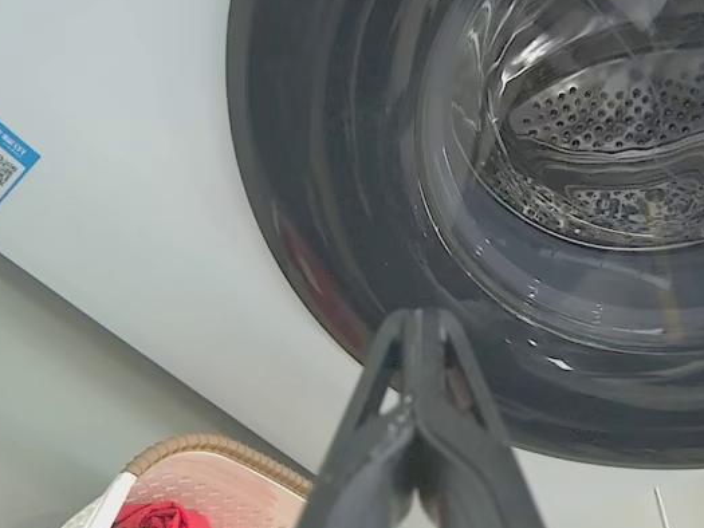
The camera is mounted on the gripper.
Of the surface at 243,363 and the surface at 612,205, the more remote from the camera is the surface at 243,363.
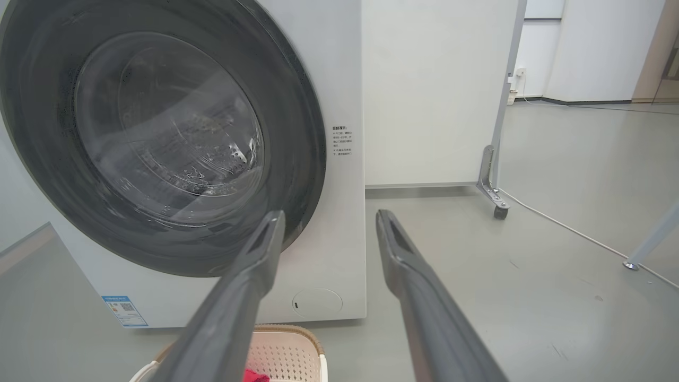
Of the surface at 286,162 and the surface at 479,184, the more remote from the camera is the surface at 479,184.
